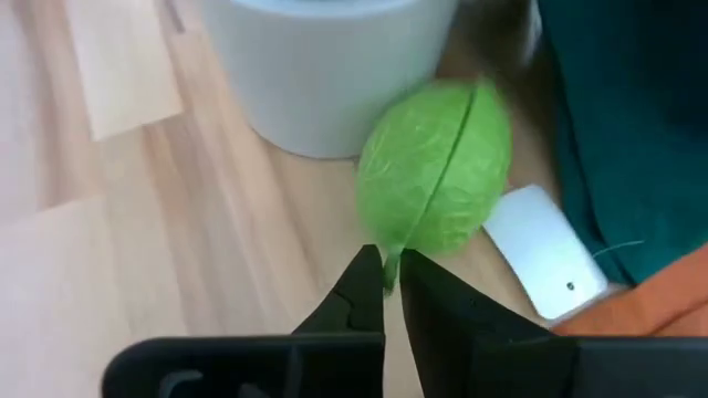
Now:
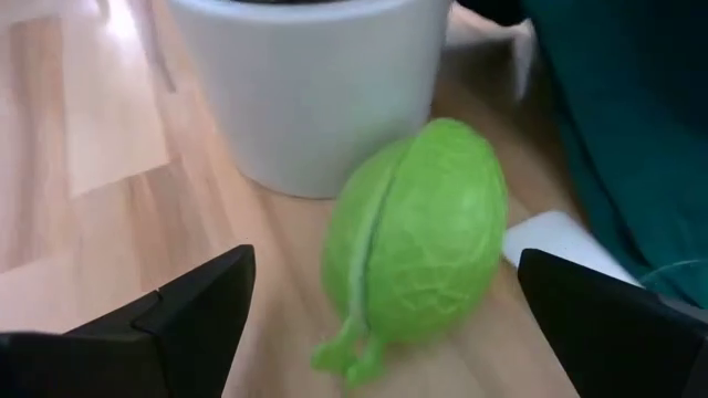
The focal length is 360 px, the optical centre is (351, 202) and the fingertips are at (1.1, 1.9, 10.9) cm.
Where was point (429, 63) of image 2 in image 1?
[435, 43]
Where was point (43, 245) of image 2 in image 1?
[76, 186]
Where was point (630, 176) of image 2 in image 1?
[606, 166]
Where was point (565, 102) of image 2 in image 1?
[561, 89]
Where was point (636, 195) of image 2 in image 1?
[608, 183]
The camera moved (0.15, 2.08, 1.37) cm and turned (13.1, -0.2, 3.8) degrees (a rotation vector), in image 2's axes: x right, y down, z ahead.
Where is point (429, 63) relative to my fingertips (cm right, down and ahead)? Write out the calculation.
Match in image 1: (435, 43)
Lens distortion: small
Without the rotation = (435, 43) rotated by (-13.1, 0.2, -3.8) degrees = (423, 129)
Shift in y = 129 − 63 = 66 px
Pixels from centre = 129 − 202 = -73 px
Depth = (focal length × move down − pixels from centre × move ahead) / shift = (360 × 2.08 − (-73) × 1.37) / 66 = (748.8 − (-100.01)) / 66 = 848.81 / 66 = 12.9 cm
Right of the camera = (x − centre x) × depth / focal length = (429 − 351) × 12.9 / 360 = 2.8 cm
Down from the camera = (y − centre y) × depth / focal length = (63 − 202) × 12.9 / 360 = -5.0 cm
From the fingertips = (right, down, depth) − fingertips = (2.8, -5.0, 12.9) − (1.1, 1.9, 10.9) = (1.7, -6.9, 2.0) cm
Between the fingers? no
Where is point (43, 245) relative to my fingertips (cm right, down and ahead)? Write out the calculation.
Match in image 1: (76, 186)
Lens distortion: small
Without the rotation = (76, 186) rotated by (-13.1, 0.2, -3.8) degrees = (74, 288)
Shift in y = 288 − 245 = 43 px
Pixels from centre = 288 − 202 = 86 px
Depth = (focal length × move down − pixels from centre × move ahead) / shift = (360 × 2.08 − 86 × 1.37) / 43 = (748.8 − 117.82) / 43 = 630.98 / 43 = 14.7 cm
Right of the camera = (x − centre x) × depth / focal length = (43 − 351) × 14.7 / 360 = -12.6 cm
Down from the camera = (y − centre y) × depth / focal length = (245 − 202) × 14.7 / 360 = 1.8 cm
From the fingertips = (right, down, depth) − fingertips = (-12.6, 1.8, 14.7) − (1.1, 1.9, 10.9) = (-13.7, -0.1, 3.8) cm
Between the fingers? no
